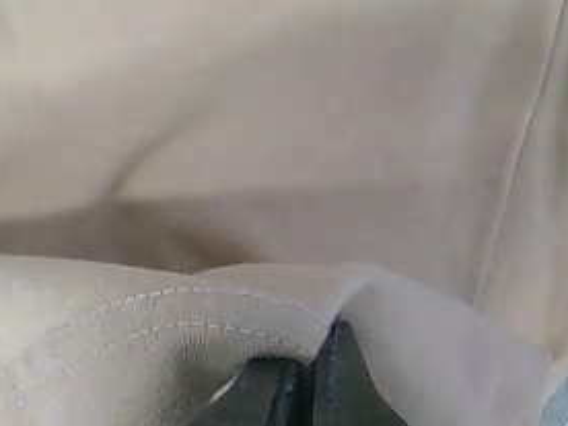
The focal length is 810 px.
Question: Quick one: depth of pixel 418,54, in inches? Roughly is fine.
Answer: Its depth is about 10 inches.

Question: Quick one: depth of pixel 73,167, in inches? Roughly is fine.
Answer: Its depth is about 10 inches.

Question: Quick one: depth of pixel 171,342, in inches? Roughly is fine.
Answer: Its depth is about 6 inches.

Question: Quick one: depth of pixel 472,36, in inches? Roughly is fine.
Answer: Its depth is about 10 inches.

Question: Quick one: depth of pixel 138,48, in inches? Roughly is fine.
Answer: Its depth is about 10 inches.

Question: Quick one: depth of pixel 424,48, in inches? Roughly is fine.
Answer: Its depth is about 10 inches.

